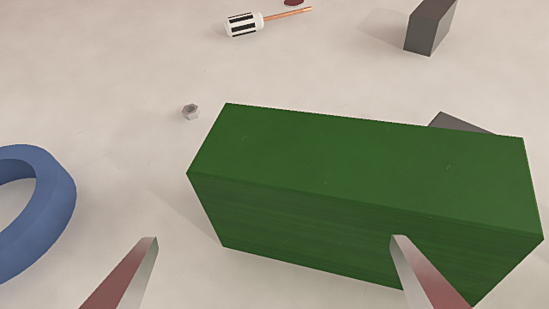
Q1. What distance separates the coin @ (293,3) from the camera? I need it in cm. No need to be exact.
A1. about 40 cm

Q2. Distance of the block @ (367,195) from the lens? I need it in cm. No need to be exact.
A2. about 13 cm

Q3. What's the depth to the nut @ (190,112)? I need it in cm. No need to be exact.
A3. about 30 cm

Q4. I want the one farther from the camera, the screwdriver @ (254,21) or point (92,28).
A4. point (92,28)

